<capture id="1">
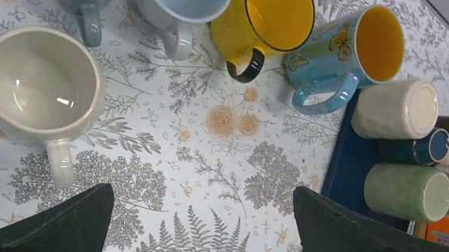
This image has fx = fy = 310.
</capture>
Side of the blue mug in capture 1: right.
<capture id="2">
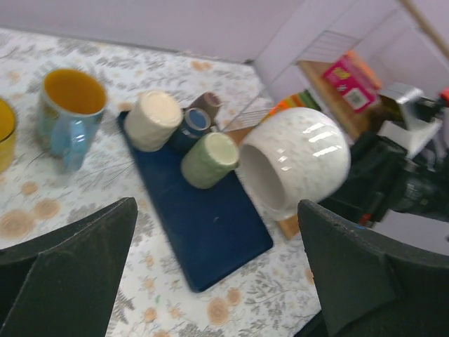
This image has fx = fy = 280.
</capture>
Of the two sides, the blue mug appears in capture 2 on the left.
